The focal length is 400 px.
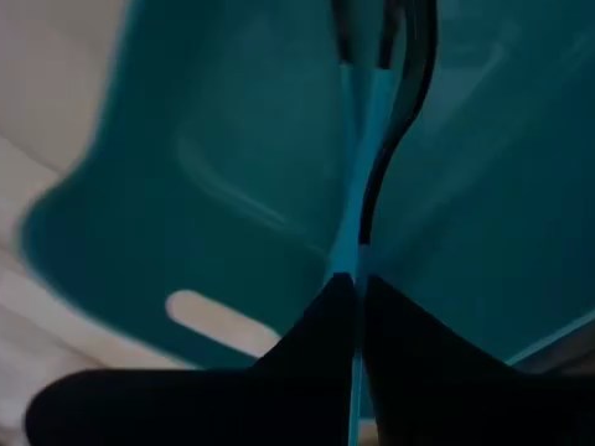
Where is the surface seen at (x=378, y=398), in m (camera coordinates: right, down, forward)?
(0.017, 0.037, 0.083)

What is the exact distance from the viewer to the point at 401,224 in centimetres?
18.5

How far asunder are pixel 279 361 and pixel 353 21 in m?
0.12

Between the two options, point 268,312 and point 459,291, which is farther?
point 268,312

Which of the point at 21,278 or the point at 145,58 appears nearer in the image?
the point at 145,58

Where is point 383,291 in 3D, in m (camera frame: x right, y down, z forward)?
(0.020, 0.016, 0.090)

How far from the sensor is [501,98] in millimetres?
147

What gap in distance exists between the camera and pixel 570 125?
0.14 meters

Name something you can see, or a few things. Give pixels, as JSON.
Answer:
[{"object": "blue utensil", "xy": [355, 223]}]

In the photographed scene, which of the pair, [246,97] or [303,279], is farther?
[303,279]

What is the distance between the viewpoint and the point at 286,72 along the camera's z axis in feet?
0.51

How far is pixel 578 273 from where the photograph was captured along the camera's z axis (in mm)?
112

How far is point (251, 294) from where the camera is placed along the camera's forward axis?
17.1cm

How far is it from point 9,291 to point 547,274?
30.5 cm

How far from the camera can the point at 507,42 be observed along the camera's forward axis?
0.445 ft

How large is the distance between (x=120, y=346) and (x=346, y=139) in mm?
227

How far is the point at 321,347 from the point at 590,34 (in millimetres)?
144

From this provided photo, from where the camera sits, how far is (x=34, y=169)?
8.11 inches
